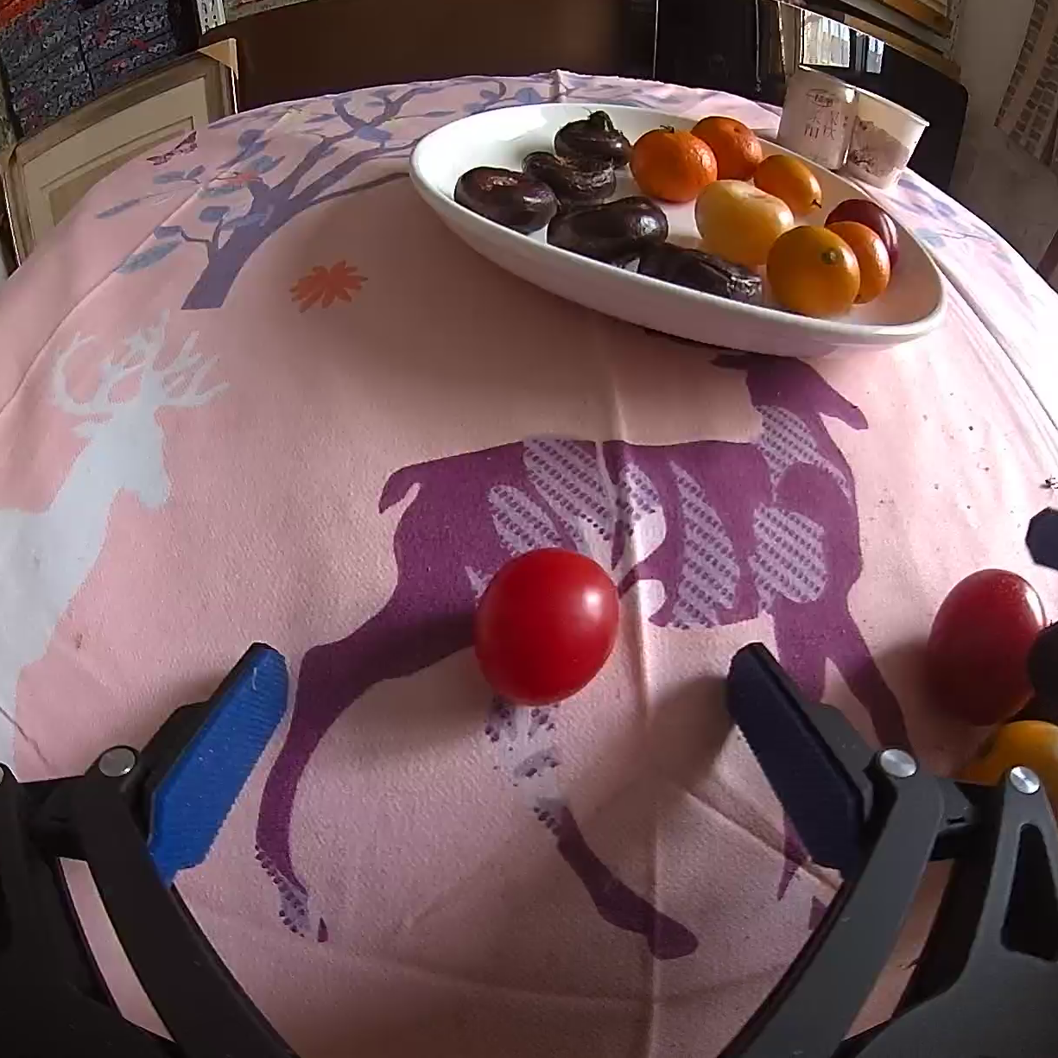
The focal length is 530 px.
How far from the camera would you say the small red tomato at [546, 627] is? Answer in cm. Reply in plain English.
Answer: From the lens, the small red tomato at [546, 627] is about 9.3cm away.
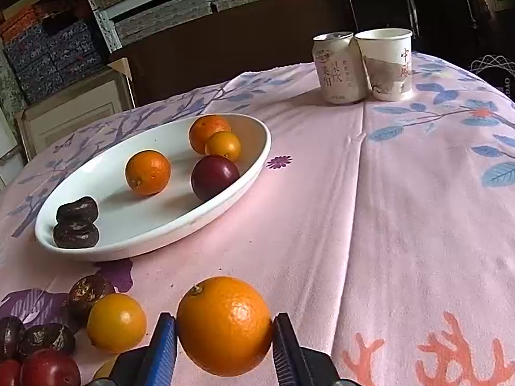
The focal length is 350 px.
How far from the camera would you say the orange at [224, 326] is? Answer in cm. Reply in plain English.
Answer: From the lens, the orange at [224, 326] is about 11.0cm away.
